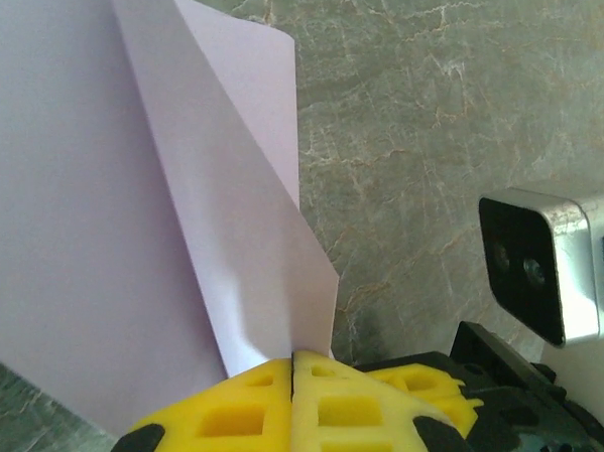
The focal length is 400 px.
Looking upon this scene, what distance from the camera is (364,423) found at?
71 millimetres

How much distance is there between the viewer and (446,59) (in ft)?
0.714

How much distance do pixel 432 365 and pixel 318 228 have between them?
64 mm

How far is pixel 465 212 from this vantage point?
226mm

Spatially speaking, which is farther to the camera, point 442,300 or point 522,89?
point 522,89

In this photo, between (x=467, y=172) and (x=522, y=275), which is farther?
(x=467, y=172)

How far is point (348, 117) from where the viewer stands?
165mm

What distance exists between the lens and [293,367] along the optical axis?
8.2 cm

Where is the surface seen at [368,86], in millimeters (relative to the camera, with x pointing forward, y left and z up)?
(174, -29, 61)

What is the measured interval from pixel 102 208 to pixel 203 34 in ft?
0.206

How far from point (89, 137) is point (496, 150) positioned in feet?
0.786

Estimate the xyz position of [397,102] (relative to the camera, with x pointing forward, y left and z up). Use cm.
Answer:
(18.7, -4.5, 5.8)

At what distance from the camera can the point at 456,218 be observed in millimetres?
219

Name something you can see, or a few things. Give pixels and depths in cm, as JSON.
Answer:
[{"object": "lilac sheet", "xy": [99, 207], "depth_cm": 9.7}]

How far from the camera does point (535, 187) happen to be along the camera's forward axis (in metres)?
0.124

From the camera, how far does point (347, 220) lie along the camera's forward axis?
0.163 metres

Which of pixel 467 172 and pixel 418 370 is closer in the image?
pixel 418 370

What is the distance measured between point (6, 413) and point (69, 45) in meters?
0.087
